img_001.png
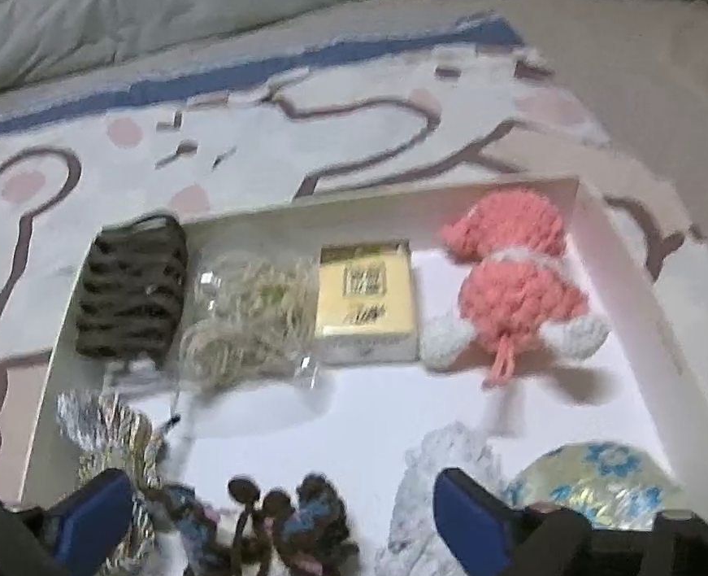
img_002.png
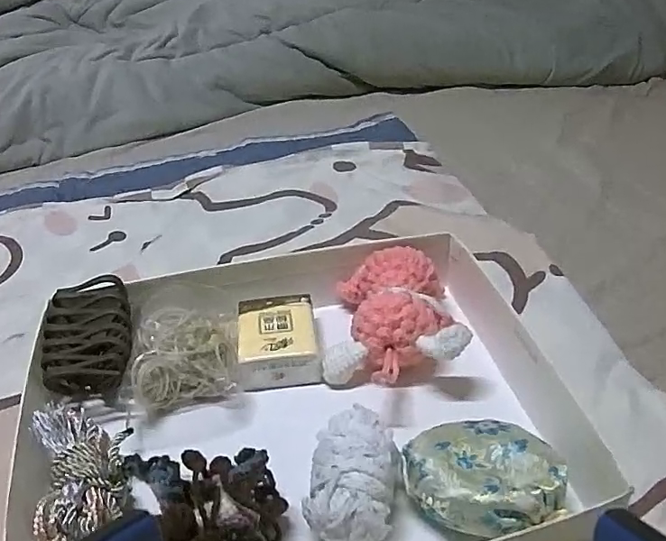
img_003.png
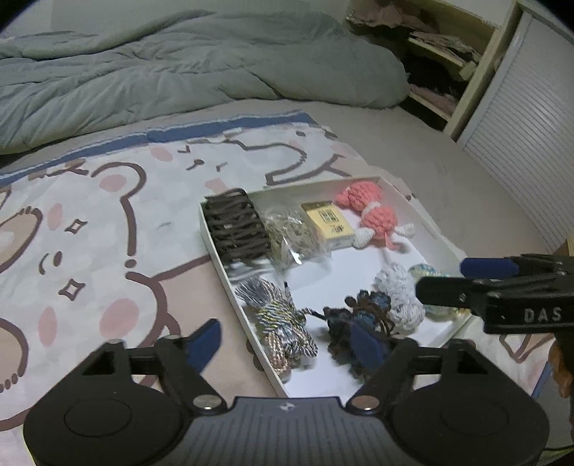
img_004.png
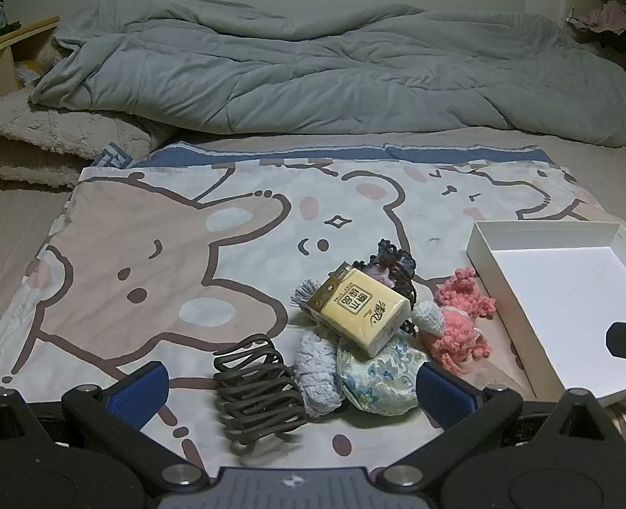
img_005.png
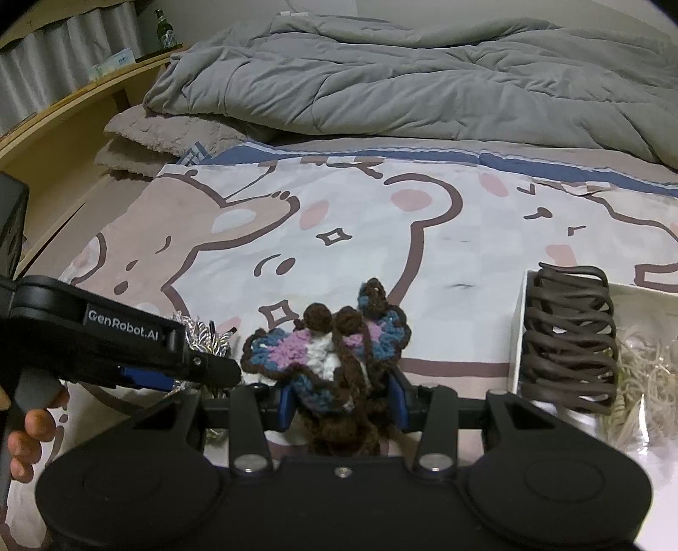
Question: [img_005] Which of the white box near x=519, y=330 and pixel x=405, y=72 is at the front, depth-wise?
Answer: Looks like the white box near x=519, y=330.

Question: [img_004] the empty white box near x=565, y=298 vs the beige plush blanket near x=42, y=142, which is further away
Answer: It's the beige plush blanket.

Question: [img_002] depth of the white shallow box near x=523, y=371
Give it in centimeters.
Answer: Its depth is about 42.0 cm.

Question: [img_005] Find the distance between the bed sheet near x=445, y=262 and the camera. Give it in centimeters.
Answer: The depth is 25.7 cm.

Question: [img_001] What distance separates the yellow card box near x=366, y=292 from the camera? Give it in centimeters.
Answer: The camera is 33.3 cm from the yellow card box near x=366, y=292.

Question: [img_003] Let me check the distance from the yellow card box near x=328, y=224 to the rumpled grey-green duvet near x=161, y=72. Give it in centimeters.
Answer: Best guess: 57.7 cm.

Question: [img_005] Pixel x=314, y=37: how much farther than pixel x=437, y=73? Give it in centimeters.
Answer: 13.2 cm, approximately.

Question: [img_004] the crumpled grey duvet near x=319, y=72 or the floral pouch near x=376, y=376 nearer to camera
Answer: The nearer one is the floral pouch.

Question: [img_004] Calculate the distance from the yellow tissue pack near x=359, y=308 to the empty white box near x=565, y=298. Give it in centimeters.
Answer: 32.1 cm or so.

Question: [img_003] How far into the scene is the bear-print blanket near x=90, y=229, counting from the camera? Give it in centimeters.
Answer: 28.2 cm or so.

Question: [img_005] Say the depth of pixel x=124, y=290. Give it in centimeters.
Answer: 32.3 cm.

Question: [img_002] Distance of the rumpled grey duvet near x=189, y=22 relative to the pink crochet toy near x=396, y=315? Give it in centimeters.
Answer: I get 62.8 cm.

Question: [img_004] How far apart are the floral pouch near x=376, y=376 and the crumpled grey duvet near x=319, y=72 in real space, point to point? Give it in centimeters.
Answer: The distance is about 73.0 cm.

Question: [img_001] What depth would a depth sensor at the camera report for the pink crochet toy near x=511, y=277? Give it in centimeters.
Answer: 30.2 cm.

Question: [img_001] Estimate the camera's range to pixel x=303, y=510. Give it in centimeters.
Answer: Roughly 22.6 cm from the viewpoint.

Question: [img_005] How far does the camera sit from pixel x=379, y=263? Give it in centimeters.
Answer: Depth: 26.9 cm.

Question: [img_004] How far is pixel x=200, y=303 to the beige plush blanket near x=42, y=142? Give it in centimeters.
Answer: I get 48.4 cm.

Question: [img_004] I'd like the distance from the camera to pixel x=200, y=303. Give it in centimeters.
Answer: Depth: 40.2 cm.

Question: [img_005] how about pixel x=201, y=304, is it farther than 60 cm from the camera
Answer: no

